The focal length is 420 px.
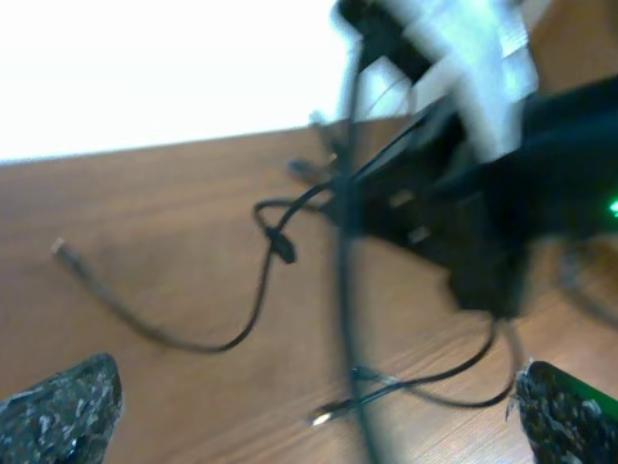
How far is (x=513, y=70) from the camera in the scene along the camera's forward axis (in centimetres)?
13.6

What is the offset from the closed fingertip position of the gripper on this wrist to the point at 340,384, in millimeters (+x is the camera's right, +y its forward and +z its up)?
(30, 353, -130)

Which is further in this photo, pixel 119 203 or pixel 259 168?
pixel 259 168

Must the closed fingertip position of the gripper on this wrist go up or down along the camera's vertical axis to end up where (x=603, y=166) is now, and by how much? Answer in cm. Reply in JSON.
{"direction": "up", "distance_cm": 5.3}

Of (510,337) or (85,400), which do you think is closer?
(85,400)

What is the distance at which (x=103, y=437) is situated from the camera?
0.294ft

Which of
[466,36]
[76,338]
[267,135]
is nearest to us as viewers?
[466,36]

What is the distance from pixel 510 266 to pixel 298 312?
35.9 cm

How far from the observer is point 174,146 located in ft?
1.952

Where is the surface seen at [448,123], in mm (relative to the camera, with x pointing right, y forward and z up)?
(53, 157, 41)

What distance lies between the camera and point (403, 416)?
17.49 inches

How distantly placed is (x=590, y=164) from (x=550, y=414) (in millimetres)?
78

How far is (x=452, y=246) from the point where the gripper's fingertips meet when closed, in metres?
0.075

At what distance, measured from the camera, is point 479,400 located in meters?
0.483

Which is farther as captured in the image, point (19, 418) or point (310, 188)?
point (310, 188)

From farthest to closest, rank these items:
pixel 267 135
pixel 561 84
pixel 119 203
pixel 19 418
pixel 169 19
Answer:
1. pixel 561 84
2. pixel 267 135
3. pixel 119 203
4. pixel 169 19
5. pixel 19 418

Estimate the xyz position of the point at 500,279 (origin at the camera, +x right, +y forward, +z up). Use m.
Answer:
(0.067, 0.144, -0.017)

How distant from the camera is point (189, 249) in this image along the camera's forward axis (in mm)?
500

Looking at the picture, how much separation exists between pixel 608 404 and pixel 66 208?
53.2 centimetres

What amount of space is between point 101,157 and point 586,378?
0.710 meters

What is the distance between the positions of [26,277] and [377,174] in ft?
1.319

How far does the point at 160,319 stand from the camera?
17.23 inches

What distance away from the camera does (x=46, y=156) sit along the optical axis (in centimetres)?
52.0

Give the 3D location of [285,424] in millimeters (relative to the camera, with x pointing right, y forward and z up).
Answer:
(-23, 407, -188)

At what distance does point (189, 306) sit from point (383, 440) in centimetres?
24.6

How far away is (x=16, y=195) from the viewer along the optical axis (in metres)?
0.478

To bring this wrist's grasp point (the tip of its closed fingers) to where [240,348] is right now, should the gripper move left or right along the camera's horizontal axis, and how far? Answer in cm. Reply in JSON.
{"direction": "left", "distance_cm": 7.6}
